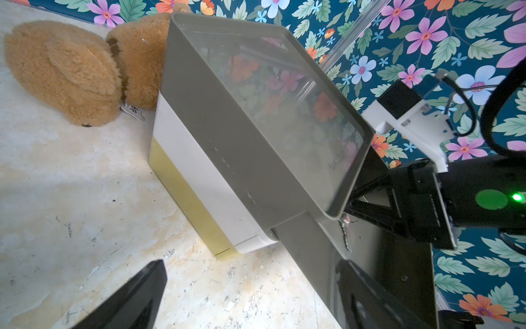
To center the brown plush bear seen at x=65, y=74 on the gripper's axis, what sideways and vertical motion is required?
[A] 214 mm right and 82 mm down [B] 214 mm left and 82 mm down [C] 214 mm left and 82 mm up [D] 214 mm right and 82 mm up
C
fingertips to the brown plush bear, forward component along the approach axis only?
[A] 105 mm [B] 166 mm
B
